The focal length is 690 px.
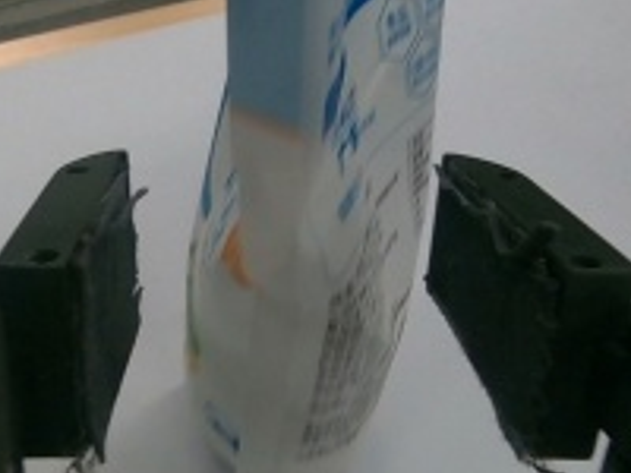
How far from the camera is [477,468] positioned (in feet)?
0.72

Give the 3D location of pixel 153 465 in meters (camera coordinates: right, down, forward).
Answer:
(-0.049, 0.068, 0.200)

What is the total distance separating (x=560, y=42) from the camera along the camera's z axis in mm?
427

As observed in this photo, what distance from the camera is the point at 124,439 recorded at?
203 millimetres

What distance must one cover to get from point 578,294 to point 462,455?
0.16 metres

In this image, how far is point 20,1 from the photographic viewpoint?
5.120 ft

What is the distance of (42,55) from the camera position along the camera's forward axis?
0.33 meters

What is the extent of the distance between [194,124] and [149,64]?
0.175 ft

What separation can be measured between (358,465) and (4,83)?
0.780 feet

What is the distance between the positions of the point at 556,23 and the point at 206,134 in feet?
0.84

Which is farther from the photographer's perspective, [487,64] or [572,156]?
[487,64]

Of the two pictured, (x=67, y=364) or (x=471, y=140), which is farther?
(x=471, y=140)

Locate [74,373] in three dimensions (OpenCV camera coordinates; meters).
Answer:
(-0.029, 0.016, 0.079)

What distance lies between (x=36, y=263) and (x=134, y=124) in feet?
0.80

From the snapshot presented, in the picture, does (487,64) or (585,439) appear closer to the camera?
(585,439)

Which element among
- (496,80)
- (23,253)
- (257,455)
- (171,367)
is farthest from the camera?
(496,80)

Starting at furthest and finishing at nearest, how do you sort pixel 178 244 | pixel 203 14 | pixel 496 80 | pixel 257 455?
pixel 203 14
pixel 496 80
pixel 178 244
pixel 257 455

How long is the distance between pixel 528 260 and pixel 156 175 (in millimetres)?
221

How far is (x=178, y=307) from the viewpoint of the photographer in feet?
0.79

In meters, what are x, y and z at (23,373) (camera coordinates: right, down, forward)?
(-0.034, 0.016, 0.077)

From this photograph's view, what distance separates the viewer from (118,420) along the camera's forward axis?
0.21 m

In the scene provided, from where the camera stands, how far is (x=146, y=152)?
29.5cm

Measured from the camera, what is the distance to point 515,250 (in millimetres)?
91
